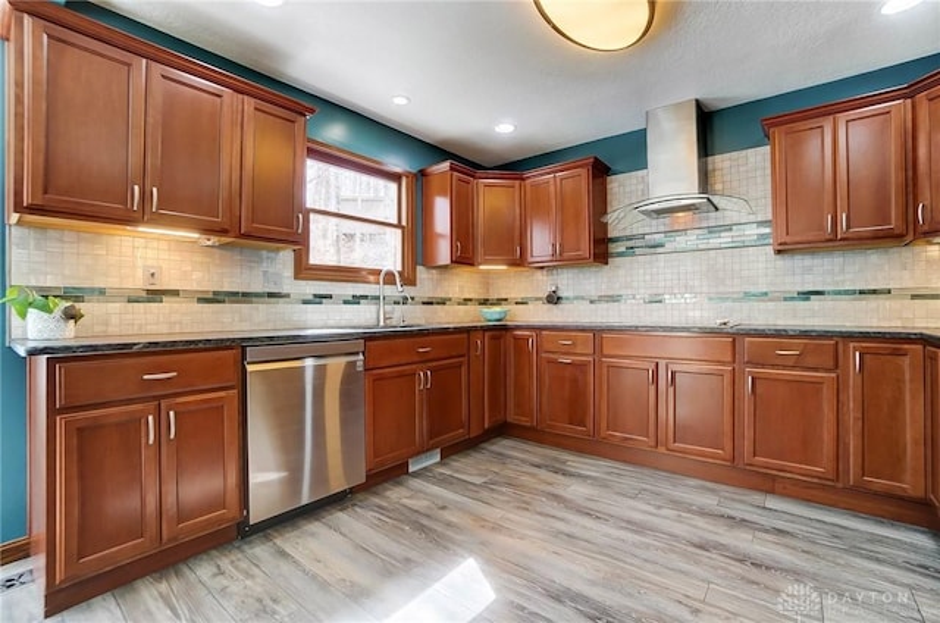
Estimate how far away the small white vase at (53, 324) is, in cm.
178.1
